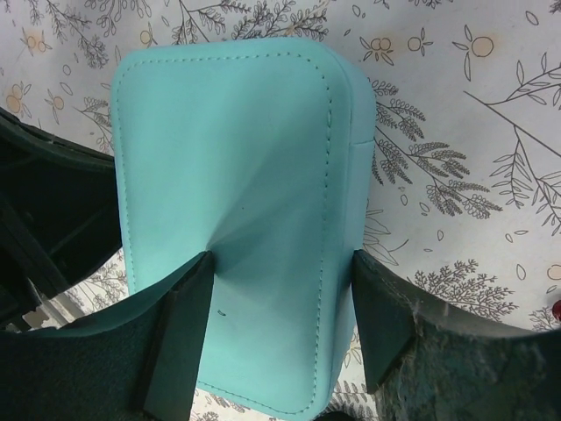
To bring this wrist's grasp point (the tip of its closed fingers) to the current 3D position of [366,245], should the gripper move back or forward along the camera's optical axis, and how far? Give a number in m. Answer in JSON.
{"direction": "forward", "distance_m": 0.032}

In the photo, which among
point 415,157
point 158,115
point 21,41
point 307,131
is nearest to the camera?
point 307,131

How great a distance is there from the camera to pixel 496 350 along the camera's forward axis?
46mm

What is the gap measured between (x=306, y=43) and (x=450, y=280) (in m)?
0.133

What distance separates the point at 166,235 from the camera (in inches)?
6.00

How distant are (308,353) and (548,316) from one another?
11.9 cm

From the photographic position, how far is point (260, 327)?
145mm

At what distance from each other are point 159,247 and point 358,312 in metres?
0.091

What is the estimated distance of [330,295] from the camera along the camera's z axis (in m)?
0.129

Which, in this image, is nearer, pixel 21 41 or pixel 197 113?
pixel 197 113

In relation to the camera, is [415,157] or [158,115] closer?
[158,115]

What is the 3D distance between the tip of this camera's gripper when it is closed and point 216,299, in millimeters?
34

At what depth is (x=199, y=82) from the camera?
0.127 m

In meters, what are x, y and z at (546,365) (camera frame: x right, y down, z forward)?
(0.032, 0.019, 0.042)

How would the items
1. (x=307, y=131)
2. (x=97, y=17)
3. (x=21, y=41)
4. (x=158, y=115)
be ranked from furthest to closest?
(x=21, y=41)
(x=97, y=17)
(x=158, y=115)
(x=307, y=131)

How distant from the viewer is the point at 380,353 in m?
0.101

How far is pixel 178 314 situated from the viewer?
97mm

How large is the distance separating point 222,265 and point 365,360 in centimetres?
6.7

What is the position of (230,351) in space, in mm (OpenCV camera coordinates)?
(-24, 62, 155)

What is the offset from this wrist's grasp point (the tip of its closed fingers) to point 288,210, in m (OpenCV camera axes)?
(0.003, -0.020, -0.024)

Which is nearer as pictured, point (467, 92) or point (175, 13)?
point (467, 92)

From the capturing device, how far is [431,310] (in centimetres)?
8.2

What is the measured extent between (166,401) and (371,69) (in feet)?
0.505

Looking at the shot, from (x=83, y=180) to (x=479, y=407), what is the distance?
164 millimetres

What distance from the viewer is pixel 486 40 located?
14.3 cm

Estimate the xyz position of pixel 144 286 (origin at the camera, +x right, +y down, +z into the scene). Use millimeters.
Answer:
(-68, 35, 167)

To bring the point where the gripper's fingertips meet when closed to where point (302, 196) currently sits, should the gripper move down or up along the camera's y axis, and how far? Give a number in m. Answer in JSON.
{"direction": "up", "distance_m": 0.025}
